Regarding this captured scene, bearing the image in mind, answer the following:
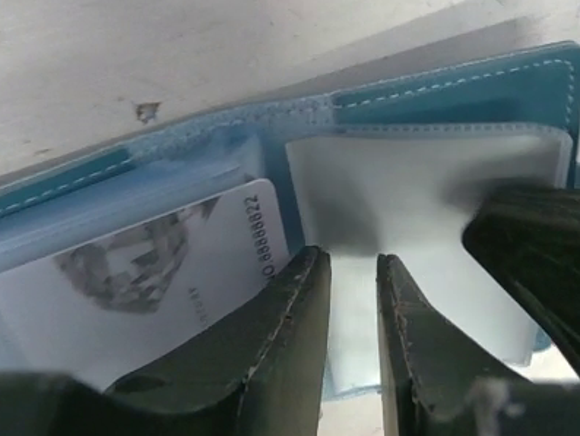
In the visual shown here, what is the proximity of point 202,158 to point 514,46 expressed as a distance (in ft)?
0.276

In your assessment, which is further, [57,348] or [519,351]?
[519,351]

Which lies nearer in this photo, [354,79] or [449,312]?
[354,79]

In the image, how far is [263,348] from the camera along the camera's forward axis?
8.8cm

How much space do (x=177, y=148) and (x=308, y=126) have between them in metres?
0.028

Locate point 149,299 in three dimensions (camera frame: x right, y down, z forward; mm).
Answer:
(-28, 16, 133)

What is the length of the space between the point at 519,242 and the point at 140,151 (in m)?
0.079

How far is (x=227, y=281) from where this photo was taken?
0.138m

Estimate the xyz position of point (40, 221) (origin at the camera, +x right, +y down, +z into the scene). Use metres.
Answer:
(-0.045, 0.000, 0.122)

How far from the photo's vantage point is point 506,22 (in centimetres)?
14.8

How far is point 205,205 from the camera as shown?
12.7 centimetres

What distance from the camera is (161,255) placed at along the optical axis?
0.129 meters

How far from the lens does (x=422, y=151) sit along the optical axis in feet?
0.448

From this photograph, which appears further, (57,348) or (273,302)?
(57,348)

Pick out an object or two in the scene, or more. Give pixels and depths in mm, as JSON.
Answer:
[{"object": "small blue stitched card holder", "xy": [458, 91], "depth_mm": 136}]

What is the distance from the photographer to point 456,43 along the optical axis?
0.479 ft

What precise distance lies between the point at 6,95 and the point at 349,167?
0.221 feet

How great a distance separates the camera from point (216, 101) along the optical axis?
13.3 cm
